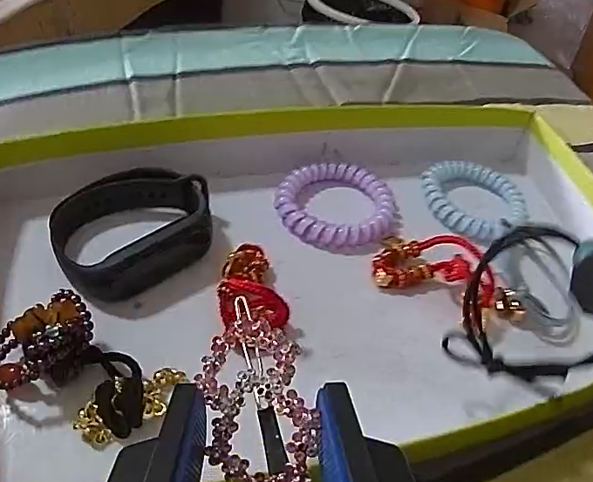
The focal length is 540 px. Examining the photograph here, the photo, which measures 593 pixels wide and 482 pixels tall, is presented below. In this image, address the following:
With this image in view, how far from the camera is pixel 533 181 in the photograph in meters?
0.27

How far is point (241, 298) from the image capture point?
0.18 m

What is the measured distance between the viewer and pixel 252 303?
0.18 m

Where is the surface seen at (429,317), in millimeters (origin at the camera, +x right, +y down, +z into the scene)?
(51, 29, 201)

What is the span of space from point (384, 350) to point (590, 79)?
140.4 centimetres

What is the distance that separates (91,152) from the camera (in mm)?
213

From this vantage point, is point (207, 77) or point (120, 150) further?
point (207, 77)

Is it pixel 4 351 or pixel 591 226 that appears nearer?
pixel 4 351

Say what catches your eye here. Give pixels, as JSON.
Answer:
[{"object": "black silicone wristband", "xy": [130, 230]}, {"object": "pale blue coil hair tie", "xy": [474, 200]}, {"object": "pink rhinestone flower hair clip", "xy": [261, 409]}, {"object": "lilac coil hair tie", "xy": [335, 204]}]

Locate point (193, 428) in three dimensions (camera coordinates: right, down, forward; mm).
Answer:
(-20, 37, 101)

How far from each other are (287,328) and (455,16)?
1.36m

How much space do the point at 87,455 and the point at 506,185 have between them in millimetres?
223

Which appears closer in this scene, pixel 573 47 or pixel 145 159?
pixel 145 159

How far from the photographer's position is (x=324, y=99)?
0.999ft

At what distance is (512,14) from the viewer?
132.5cm

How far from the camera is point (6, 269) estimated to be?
19.0cm

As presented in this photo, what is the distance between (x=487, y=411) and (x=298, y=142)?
0.463 feet

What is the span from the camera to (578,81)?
1384mm
